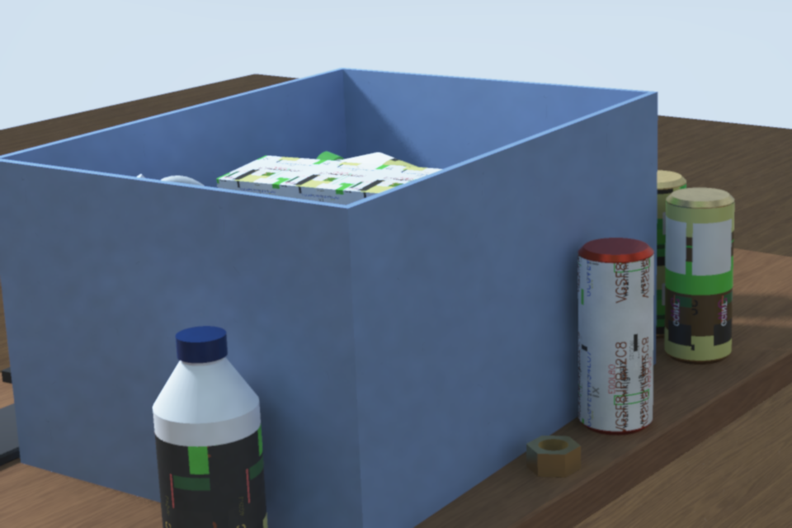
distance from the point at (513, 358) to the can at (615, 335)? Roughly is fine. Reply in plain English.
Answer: A straight line from the point at (513, 358) to the can at (615, 335) would be 80 millimeters long.
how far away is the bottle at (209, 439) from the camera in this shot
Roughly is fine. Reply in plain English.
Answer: The bottle at (209, 439) lies at roughly 935 millimeters from the camera.
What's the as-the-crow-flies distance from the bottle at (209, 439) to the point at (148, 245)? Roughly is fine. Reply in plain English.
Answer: distance from the bottle at (209, 439) to the point at (148, 245) is roughly 147 millimeters
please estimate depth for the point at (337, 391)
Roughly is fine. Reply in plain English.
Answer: The point at (337, 391) has a depth from the camera of 956 millimeters.
